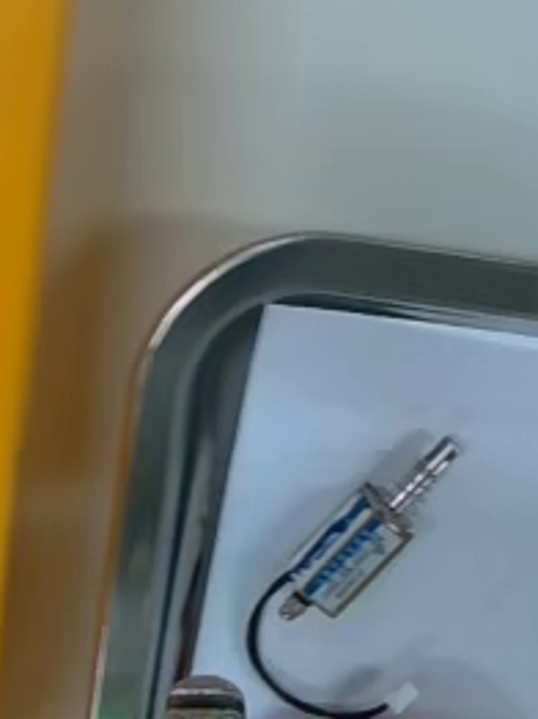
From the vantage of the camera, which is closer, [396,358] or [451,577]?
[396,358]

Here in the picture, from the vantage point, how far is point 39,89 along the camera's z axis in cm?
17.2

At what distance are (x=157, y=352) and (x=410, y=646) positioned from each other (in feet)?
0.393

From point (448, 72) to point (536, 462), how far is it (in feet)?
0.330

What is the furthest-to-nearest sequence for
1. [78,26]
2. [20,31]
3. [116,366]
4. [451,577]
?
1. [451,577]
2. [116,366]
3. [78,26]
4. [20,31]

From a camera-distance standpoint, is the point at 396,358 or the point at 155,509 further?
the point at 396,358

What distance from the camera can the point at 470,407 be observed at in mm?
273

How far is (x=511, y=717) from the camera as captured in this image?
304mm

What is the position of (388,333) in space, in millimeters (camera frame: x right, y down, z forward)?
(29, -6, 263)

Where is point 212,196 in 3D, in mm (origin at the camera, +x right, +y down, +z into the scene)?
(-13, -37, 251)

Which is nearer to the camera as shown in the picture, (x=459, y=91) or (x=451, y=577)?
(x=459, y=91)

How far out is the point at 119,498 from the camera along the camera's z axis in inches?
9.34

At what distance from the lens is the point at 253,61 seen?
244 mm

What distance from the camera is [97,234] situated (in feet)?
0.819

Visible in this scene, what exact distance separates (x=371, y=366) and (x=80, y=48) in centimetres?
10.0

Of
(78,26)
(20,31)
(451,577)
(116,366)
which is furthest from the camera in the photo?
(451,577)

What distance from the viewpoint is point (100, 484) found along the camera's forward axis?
0.267 metres

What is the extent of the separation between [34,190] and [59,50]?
0.022 metres

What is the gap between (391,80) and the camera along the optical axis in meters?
0.250

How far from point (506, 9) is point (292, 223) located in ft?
0.221

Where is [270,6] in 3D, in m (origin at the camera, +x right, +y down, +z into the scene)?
(0.000, -0.077, 0.241)

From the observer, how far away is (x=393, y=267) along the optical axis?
229 mm

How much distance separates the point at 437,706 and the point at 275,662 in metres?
0.050
